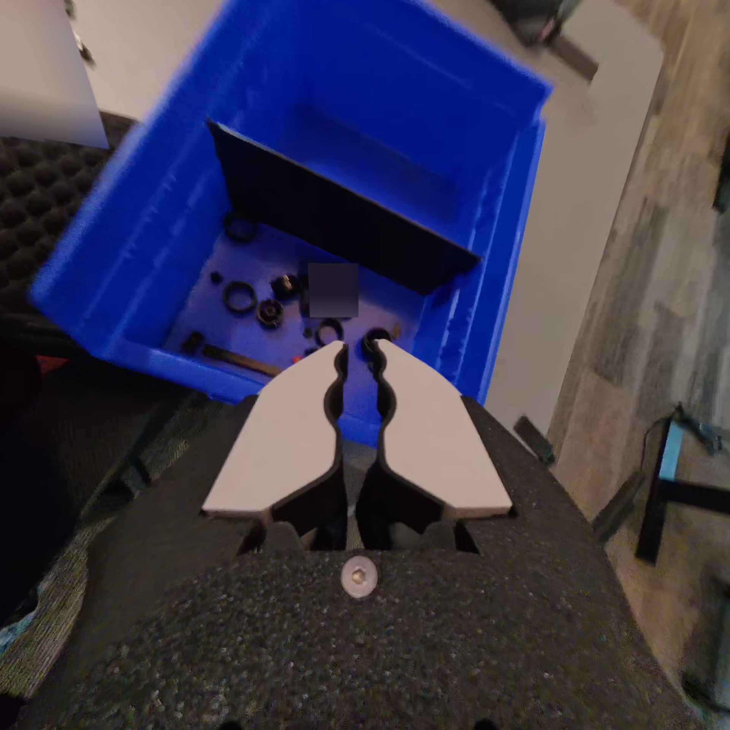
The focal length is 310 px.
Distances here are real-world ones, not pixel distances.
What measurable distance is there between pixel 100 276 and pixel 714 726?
218.5 cm

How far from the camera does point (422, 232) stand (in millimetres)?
214

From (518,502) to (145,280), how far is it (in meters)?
0.22

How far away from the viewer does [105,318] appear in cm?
16.4

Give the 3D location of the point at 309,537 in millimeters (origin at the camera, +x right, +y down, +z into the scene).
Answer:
(-40, 123, 218)

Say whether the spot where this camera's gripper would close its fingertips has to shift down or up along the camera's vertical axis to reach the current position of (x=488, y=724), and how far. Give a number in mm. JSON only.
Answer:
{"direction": "down", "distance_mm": 52}

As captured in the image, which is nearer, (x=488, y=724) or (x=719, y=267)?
(x=488, y=724)

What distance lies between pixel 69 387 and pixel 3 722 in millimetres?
228

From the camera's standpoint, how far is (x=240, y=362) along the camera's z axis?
23.2 centimetres

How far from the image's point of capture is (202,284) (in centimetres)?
23.8

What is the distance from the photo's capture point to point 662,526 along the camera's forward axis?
1.18 metres

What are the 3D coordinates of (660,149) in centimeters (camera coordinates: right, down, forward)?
(150.2, -109.1, 155.4)

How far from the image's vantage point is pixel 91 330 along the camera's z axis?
0.16 meters

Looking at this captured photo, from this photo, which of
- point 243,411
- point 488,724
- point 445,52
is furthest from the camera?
point 445,52

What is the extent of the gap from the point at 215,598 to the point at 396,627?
2.8 cm

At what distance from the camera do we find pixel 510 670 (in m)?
0.04

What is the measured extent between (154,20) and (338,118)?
6.68 inches

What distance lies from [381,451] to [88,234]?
16.3 cm

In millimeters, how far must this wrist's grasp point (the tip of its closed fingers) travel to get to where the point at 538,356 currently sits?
249

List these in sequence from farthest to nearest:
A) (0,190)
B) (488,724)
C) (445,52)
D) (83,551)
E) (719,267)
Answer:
(719,267) → (83,551) → (445,52) → (0,190) → (488,724)

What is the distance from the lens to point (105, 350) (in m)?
0.17

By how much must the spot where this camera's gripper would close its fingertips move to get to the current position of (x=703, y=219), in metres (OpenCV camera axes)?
(1.735, -0.735, 1.422)

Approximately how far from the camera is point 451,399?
94 millimetres

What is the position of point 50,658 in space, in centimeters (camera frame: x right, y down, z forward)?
(-71.5, 66.8, 69.7)

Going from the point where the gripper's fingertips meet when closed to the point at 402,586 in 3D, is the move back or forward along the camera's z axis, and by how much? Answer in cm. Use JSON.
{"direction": "back", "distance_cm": 9.6}

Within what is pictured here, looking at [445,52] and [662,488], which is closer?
[445,52]

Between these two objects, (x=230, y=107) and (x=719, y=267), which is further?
(x=719, y=267)
